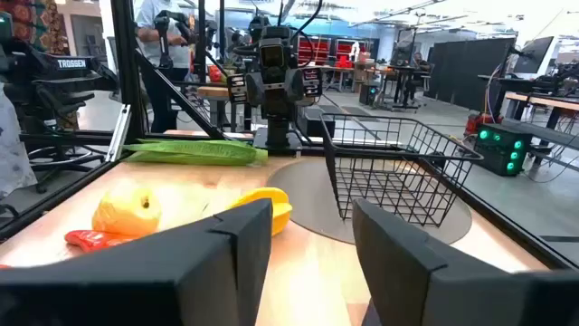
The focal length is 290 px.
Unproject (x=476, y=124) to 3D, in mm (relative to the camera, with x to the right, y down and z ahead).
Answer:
(2095, -438, 3255)

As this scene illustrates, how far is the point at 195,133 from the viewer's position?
2.584 ft

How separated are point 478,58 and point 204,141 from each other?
4630mm

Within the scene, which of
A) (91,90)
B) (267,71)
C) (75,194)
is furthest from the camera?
(91,90)

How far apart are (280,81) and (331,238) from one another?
350 mm

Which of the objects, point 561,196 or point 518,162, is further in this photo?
point 518,162

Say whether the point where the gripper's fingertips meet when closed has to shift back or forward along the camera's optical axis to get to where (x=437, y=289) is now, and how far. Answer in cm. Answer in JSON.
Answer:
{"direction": "back", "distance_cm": 5.1}

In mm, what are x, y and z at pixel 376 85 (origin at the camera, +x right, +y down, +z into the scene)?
(1366, -1222, 4576)

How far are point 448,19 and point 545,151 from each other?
8.704 feet

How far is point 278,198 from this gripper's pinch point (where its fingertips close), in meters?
0.317

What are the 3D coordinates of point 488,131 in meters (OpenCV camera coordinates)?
(2.037, -0.324, 2.962)

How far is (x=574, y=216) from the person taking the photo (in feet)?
6.874

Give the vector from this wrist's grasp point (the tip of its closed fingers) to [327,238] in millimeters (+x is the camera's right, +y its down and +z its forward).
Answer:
(43, 90, 312)

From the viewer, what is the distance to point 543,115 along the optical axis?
9.325 feet

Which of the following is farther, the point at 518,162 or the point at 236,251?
the point at 518,162

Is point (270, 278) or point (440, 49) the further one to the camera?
point (440, 49)

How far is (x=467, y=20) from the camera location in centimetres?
442.0

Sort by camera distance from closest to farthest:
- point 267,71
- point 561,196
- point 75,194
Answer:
point 75,194 → point 267,71 → point 561,196

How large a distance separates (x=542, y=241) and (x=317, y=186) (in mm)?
357

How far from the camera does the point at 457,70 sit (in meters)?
4.338

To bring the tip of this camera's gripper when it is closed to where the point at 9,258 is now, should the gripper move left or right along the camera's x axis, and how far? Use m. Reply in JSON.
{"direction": "left", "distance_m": 0.340}

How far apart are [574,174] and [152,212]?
12.927ft

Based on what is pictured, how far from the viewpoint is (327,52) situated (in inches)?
179.83

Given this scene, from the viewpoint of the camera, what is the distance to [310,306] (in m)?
0.305

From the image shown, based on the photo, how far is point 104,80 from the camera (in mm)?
782

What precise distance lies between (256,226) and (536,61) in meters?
3.889

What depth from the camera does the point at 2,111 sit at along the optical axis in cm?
57.9
